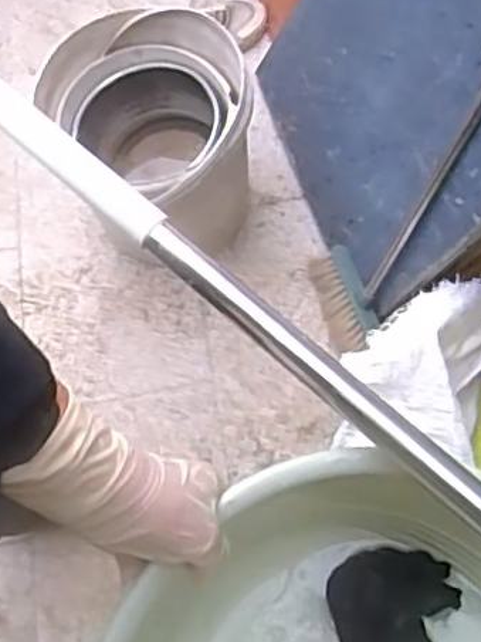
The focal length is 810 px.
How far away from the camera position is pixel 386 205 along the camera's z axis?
114.7 cm

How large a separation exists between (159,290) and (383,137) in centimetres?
43.6

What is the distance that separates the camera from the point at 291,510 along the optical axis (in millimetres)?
595

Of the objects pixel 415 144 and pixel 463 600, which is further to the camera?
pixel 415 144

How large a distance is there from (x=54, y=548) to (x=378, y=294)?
58.3 cm

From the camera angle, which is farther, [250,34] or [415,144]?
[250,34]

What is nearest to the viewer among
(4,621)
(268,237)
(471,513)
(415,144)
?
(471,513)

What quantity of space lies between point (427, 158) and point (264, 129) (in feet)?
1.29

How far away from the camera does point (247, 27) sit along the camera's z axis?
1.42m

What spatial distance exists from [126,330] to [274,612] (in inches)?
29.31

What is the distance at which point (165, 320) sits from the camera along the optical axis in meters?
1.30

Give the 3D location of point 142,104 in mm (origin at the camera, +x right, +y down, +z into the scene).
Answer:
(-157, -348, 1271)

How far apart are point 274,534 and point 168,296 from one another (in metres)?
0.74

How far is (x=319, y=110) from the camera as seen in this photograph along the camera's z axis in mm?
1252

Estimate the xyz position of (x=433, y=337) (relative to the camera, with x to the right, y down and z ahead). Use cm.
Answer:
(24.3, 1.9, 101.6)

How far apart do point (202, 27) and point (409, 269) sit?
45.3 cm

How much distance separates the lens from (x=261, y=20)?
1.42 m

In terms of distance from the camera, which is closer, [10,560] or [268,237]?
[10,560]

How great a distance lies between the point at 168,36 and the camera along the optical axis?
44.95 inches

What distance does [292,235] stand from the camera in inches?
51.95

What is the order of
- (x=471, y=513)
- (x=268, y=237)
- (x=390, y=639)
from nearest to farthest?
(x=471, y=513) → (x=390, y=639) → (x=268, y=237)

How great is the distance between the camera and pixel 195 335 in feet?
4.20

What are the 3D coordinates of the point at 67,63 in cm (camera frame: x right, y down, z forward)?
(-26.4, -39.2, 120.1)
